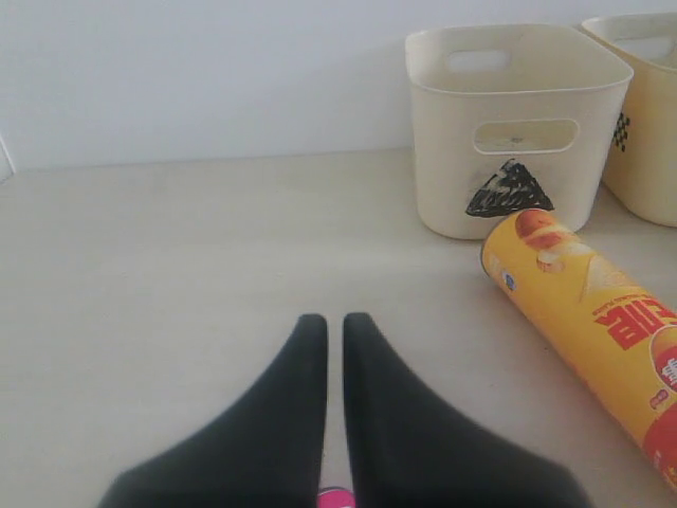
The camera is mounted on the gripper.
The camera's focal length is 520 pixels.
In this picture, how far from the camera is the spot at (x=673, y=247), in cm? Estimated at 46.1 cm.
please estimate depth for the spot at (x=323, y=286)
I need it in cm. Somewhere near 45.0 cm.
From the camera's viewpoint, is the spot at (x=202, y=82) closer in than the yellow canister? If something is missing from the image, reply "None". Nope
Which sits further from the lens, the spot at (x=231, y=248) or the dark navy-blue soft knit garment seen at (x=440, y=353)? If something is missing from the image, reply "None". None
